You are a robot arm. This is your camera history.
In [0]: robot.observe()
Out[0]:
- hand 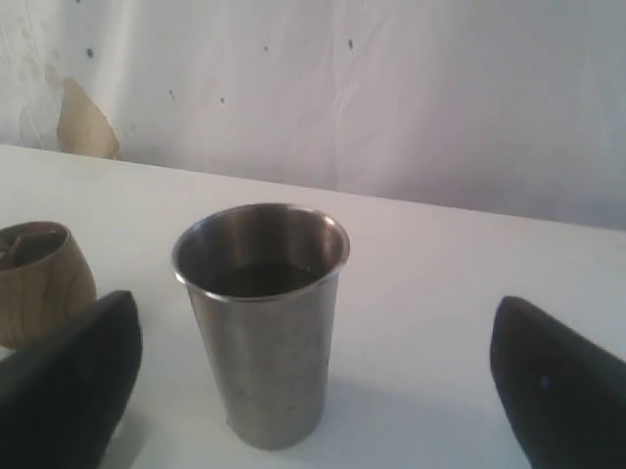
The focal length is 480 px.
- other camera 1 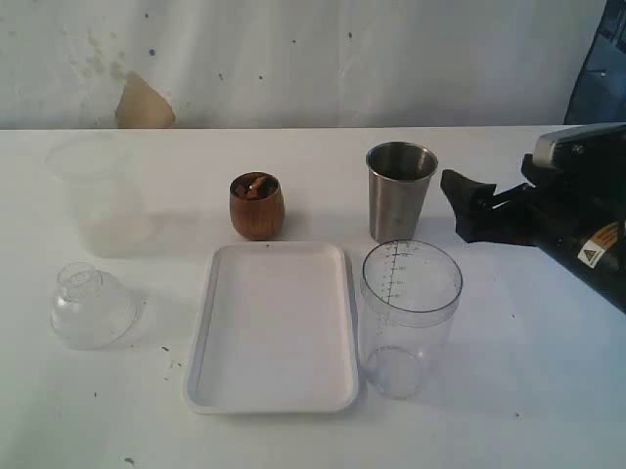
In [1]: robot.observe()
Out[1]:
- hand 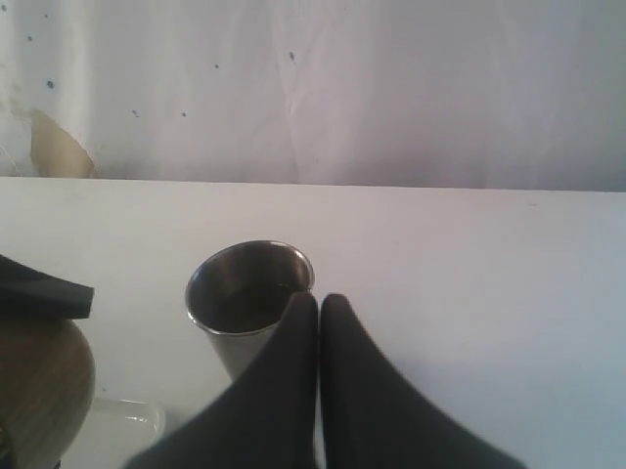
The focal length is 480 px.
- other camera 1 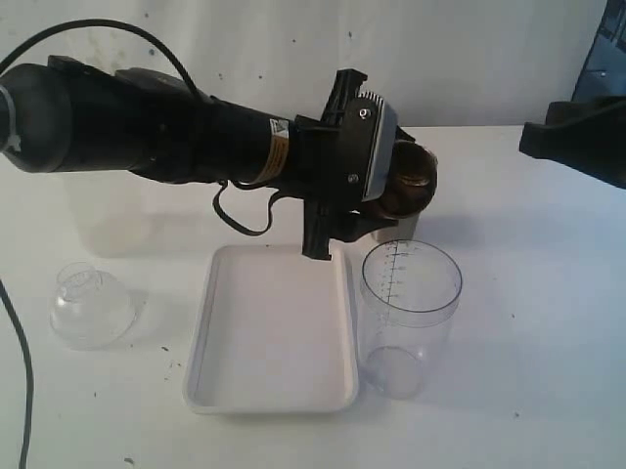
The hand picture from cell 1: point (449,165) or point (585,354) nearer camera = point (585,354)
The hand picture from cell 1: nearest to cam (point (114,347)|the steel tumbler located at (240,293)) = steel tumbler located at (240,293)
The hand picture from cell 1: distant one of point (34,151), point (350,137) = point (34,151)
